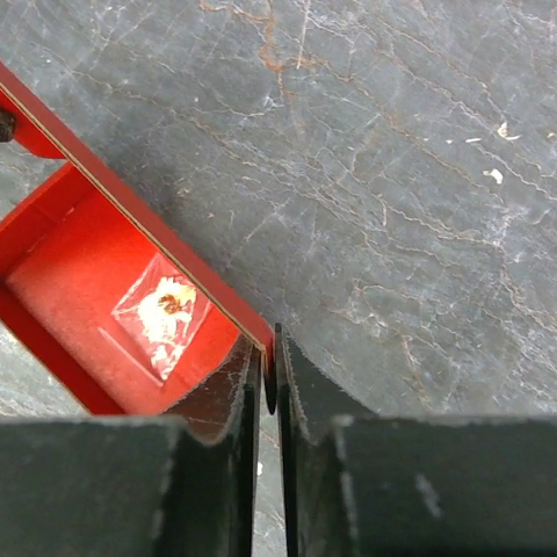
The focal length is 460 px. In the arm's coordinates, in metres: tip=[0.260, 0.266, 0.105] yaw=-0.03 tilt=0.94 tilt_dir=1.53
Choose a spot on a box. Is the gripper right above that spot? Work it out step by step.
Box: at (114, 302)
Spot straight below the gripper: (264, 323)
Error right in the image ~ -0.075 m
Error up in the image ~ 0.012 m
Image right, in the arm's axes = (cos(yaw), sin(yaw)) = (cos(-0.03), sin(-0.03)) = (1.000, -0.030)
Image up, in the arm's axes = (-sin(yaw), cos(yaw)) = (0.030, 1.000)
Move = error right * image right + error up * image up = -0.075 * (1.000, -0.030) + 0.012 * (0.030, 1.000) = (-0.075, 0.014) m
Target = tip + move = (0.260, 0.266) + (-0.075, 0.014) = (0.185, 0.280) m
Distance to move = sqrt((-0.075)**2 + 0.014**2) = 0.076 m
Lined up (within 0.02 m)? 0.076 >= 0.02, so no
